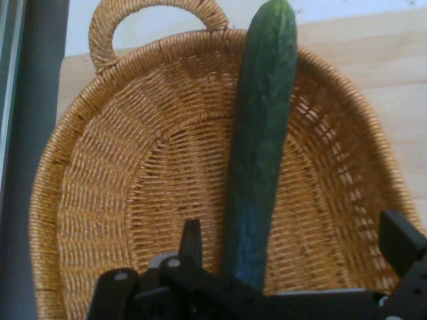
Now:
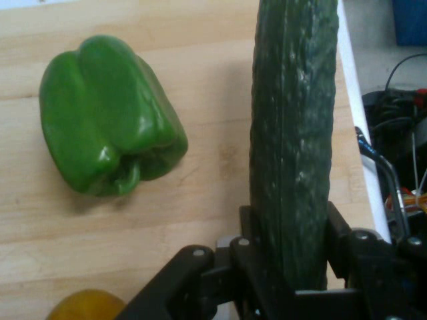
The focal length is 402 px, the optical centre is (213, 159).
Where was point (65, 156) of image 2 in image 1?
out of view
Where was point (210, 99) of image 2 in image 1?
out of view
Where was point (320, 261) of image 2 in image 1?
out of view
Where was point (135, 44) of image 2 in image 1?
out of view
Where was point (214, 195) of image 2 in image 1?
out of view
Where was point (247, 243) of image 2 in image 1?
on the gripper
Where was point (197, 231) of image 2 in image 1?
out of view
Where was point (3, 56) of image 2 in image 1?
[407, 47]
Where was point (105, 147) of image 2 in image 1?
out of view
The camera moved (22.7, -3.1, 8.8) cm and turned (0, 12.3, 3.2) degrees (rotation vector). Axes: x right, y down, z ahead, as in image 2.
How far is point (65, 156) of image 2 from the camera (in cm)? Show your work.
Match in image 1: out of view, so can't triangulate
Estimated depth ≈ 20.5 cm
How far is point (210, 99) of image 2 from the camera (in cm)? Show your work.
Match in image 1: out of view, so can't triangulate
Estimated depth ≈ 27.4 cm
